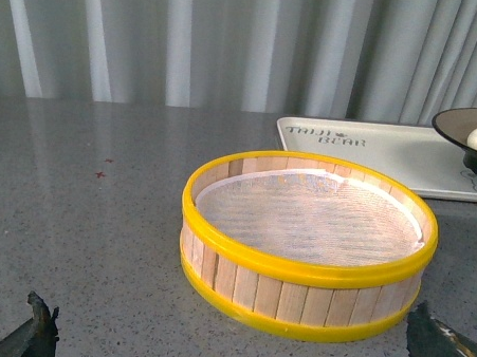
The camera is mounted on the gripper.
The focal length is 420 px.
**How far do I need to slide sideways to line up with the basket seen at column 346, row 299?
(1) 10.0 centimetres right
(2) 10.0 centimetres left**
1

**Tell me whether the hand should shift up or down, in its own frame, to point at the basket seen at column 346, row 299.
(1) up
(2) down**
2

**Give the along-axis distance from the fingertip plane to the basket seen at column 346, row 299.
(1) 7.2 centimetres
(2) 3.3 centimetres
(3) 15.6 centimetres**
3

